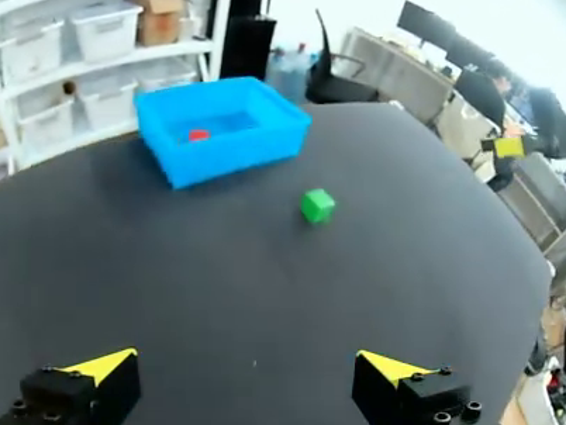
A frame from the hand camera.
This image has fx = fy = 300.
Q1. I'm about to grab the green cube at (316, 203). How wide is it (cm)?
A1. around 4.8 cm

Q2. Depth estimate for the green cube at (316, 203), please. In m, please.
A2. around 0.372 m

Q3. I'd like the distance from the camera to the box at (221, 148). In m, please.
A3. around 0.369 m

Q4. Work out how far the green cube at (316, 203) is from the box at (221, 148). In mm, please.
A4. around 141 mm

